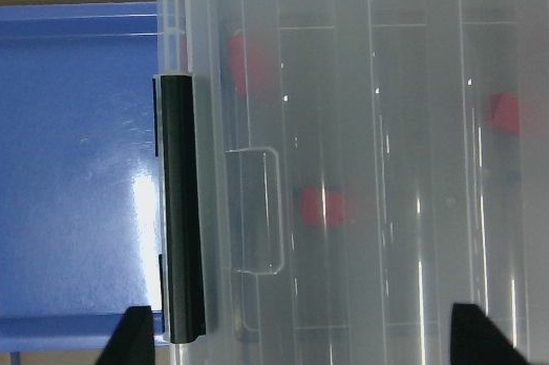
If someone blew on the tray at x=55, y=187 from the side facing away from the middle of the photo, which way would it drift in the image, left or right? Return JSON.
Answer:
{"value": "right"}
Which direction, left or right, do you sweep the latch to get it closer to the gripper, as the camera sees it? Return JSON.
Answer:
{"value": "right"}
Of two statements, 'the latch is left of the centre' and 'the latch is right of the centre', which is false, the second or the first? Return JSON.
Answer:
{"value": "the second"}
